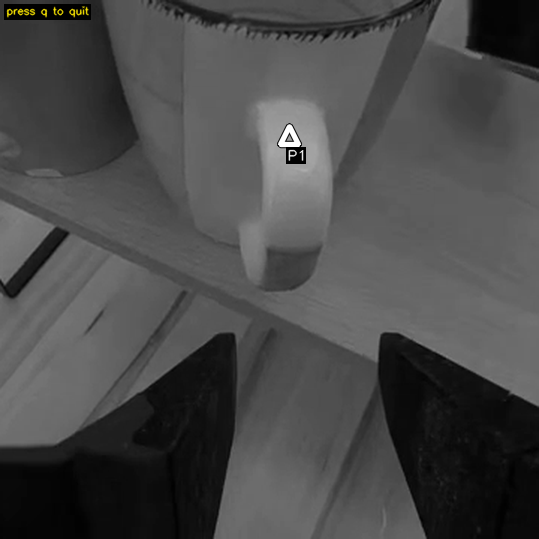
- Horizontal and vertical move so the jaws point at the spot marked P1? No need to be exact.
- left by 1 cm, up by 5 cm
